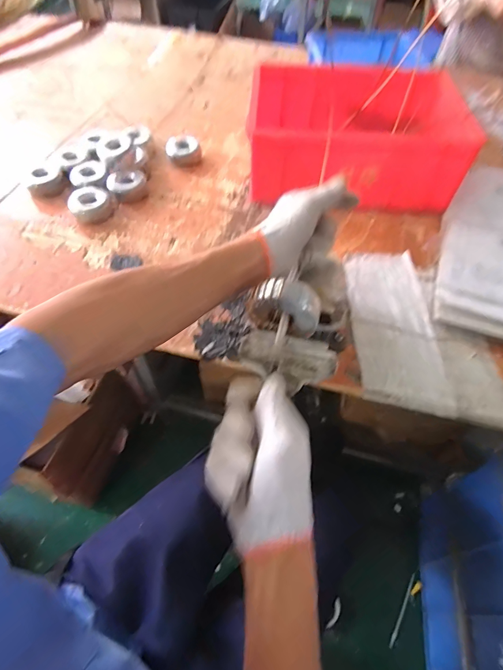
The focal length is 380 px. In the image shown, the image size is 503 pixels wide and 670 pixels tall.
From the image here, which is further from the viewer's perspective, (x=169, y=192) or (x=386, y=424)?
(x=386, y=424)

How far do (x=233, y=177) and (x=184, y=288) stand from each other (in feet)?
1.690

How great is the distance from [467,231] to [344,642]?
101.7cm

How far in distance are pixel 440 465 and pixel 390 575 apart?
33.1 centimetres

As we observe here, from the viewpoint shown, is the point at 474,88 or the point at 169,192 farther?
the point at 474,88

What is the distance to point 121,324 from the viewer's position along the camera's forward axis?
34.9 cm

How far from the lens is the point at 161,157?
81.8 cm

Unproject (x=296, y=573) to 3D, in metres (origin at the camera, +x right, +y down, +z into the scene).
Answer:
(0.036, 0.192, 0.307)

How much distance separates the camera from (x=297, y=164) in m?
0.653

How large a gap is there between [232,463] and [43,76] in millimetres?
1250

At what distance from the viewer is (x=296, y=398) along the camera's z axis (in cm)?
120.2

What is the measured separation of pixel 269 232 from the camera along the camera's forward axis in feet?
1.373

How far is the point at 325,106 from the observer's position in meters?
0.804

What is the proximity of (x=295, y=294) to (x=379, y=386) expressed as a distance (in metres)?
0.217

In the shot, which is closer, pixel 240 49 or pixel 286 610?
pixel 286 610

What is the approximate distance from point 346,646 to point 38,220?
1.212 m

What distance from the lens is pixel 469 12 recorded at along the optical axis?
1.000 m

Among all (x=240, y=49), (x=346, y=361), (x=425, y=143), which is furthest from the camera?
(x=240, y=49)

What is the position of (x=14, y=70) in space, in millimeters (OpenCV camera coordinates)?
(-697, -776, 1121)

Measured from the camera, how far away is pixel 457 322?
1.877 feet

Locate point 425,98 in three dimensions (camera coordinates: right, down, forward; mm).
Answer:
(355, -482, 777)

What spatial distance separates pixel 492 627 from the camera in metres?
0.711

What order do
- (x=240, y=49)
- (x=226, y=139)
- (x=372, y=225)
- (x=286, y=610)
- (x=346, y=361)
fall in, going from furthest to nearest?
1. (x=240, y=49)
2. (x=226, y=139)
3. (x=372, y=225)
4. (x=346, y=361)
5. (x=286, y=610)
